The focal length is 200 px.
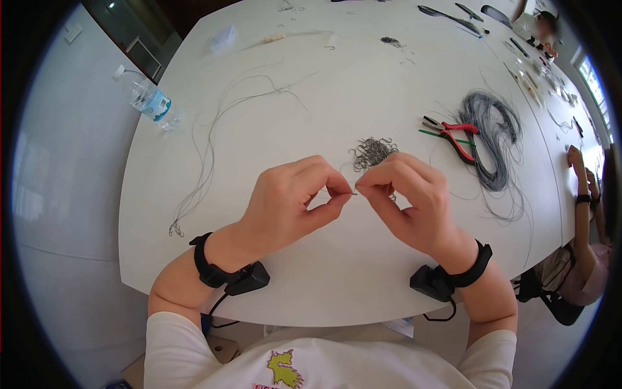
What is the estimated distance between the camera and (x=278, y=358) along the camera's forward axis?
181mm

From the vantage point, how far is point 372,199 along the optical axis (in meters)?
0.175

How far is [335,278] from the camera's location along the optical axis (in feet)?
0.860

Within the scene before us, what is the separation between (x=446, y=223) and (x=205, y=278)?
0.260 meters

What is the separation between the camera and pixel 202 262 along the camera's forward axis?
7.64 inches

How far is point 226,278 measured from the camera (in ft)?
0.663

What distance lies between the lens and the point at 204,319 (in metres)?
0.840

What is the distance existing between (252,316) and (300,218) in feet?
0.699

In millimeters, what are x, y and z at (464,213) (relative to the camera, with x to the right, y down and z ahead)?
(237, 30, 249)

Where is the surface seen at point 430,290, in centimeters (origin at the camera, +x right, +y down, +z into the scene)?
(14.6, 12.2, 19.9)

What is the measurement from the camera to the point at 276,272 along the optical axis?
0.259 meters

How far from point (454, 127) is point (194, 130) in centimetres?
49.0

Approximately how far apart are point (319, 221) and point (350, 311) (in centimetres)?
18.3

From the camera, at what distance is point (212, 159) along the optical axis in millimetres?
319

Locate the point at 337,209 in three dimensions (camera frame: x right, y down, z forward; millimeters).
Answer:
(22, 16, 199)

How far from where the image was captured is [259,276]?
9.14 inches

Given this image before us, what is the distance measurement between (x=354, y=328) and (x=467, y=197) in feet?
0.945

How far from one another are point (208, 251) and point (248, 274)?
6.3cm
